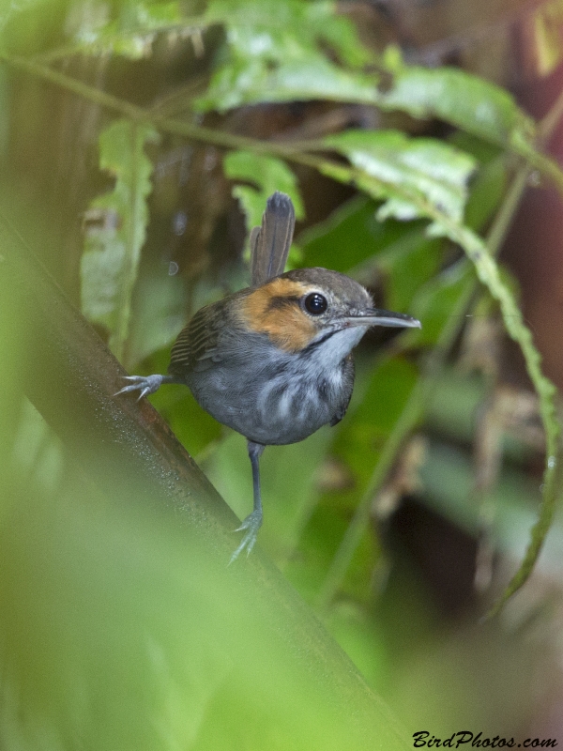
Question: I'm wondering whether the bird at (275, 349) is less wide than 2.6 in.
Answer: yes

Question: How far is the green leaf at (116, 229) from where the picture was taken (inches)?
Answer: Approximately 9.8 in.

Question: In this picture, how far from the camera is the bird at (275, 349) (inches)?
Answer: 10.0 in, roughly.

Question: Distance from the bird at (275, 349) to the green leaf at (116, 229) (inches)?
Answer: Straight line: 1.8 in.

